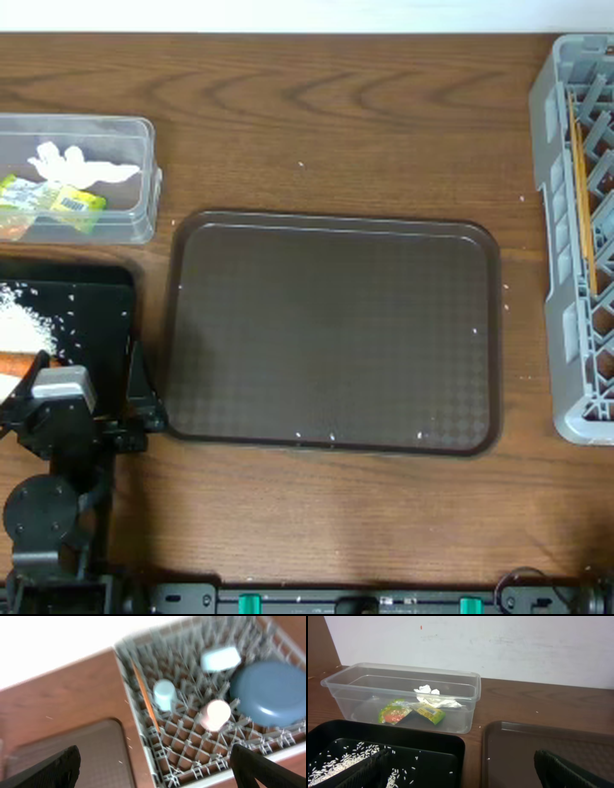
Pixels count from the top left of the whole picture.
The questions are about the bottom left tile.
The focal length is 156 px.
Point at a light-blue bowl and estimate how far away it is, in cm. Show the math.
Position in the image: (270, 692)
Edge pixels: (267, 661), (267, 725)
Apparent size = 725 − 661 = 64 px
True size ≈ 17.5 cm
Distance from the camera = focal length × true size ÷ apparent size = 156 × 17.5 ÷ 64 = 42.7 cm
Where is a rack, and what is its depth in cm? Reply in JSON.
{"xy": [143, 739], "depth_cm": 39.2}
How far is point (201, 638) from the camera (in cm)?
54.6
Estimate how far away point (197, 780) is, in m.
0.414
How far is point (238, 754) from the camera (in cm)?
8.8
